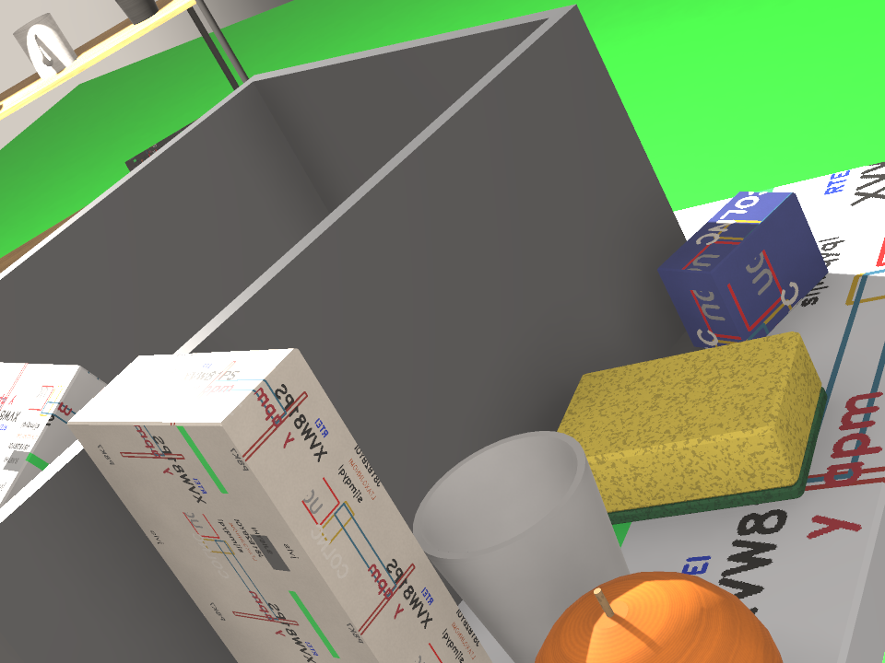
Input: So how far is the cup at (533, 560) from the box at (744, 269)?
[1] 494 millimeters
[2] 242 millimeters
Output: 2
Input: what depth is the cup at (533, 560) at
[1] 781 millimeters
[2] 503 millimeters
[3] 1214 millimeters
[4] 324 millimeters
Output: 2
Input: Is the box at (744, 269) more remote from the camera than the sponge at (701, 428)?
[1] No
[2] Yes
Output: 2
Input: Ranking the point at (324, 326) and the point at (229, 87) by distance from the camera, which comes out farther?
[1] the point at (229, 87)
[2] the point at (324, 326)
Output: 1
